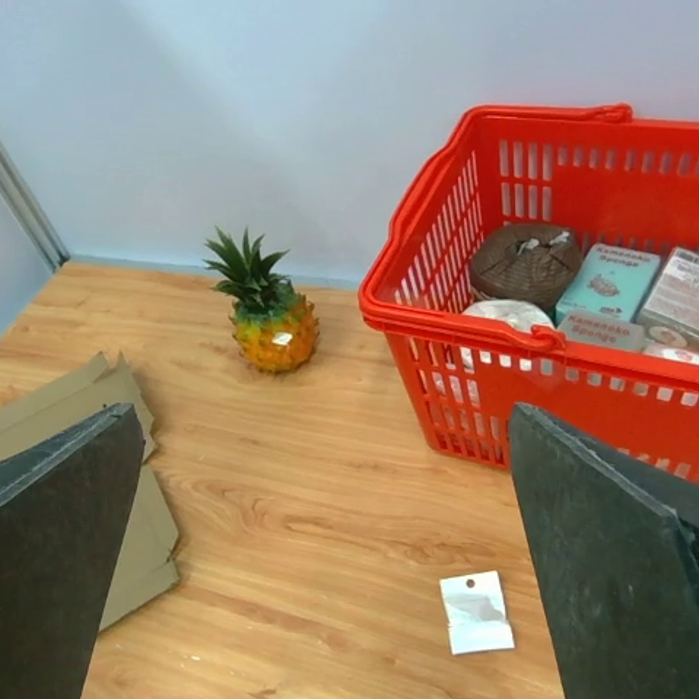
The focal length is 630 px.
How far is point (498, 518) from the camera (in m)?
0.599
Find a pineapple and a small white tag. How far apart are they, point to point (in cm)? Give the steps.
Pineapple: at (273, 317), depth ≈ 71.2 cm
Small white tag: at (479, 628), depth ≈ 53.2 cm
Offset in the image plane ≈ 33.3 cm
Depth offset = 71.2 - 53.2 = 18.0 cm
Distance = √(offset in the image plane² + depth offset²) = √(33.3² + 18.0²) = 37.9 cm
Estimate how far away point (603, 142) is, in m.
0.610
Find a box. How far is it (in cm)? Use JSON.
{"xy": [97, 385], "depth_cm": 82.5}
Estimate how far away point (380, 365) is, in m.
0.757
